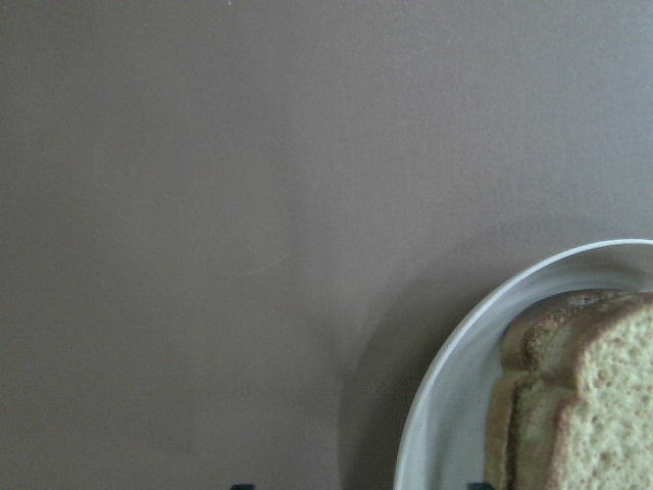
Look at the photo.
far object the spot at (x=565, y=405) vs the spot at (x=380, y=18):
spot at (x=380, y=18)
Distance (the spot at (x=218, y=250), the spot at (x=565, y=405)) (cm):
13.3
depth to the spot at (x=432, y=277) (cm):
19.8
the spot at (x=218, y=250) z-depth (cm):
18.2
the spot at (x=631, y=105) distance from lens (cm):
21.8
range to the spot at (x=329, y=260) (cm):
19.0
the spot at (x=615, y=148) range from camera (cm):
21.7
